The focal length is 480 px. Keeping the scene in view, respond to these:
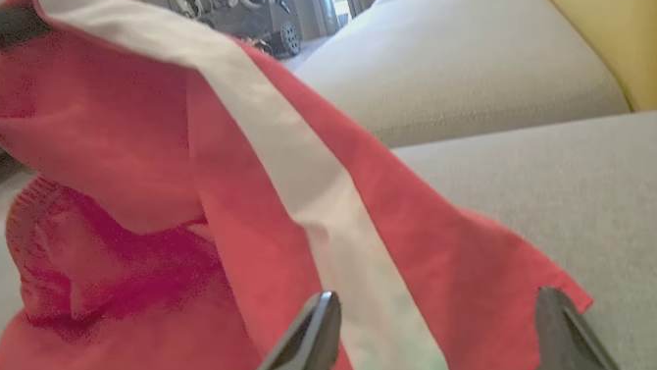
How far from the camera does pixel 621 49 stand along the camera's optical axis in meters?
0.59

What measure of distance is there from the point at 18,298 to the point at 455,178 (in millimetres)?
305

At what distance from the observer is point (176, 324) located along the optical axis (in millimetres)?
228

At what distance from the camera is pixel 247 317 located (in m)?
0.17

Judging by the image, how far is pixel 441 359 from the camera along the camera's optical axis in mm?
159

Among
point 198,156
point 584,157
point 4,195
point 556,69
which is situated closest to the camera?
point 198,156

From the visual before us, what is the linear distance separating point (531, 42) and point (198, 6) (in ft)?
10.66

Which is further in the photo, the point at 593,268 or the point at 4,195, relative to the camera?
the point at 4,195

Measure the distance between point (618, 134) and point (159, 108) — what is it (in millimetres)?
282

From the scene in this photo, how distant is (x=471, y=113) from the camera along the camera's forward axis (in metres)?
0.58

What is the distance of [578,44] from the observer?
0.69 meters

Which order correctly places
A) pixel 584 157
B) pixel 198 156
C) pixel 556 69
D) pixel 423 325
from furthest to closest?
pixel 556 69, pixel 584 157, pixel 198 156, pixel 423 325

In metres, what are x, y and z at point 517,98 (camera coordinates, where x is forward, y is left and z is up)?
(0.568, -0.224, 0.105)

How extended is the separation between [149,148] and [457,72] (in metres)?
0.51

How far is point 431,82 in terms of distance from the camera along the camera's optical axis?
0.64 meters

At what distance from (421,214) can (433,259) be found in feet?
0.06

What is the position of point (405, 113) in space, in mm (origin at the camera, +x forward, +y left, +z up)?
(613, -96, 88)

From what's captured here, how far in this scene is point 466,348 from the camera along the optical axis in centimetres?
16.3

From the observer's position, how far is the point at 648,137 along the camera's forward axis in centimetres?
29.7

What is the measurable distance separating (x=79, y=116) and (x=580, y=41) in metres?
0.70

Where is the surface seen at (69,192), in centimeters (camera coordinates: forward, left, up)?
(24.9, 11.6, -0.5)

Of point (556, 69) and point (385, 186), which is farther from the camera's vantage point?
point (556, 69)

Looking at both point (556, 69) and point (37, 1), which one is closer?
point (37, 1)
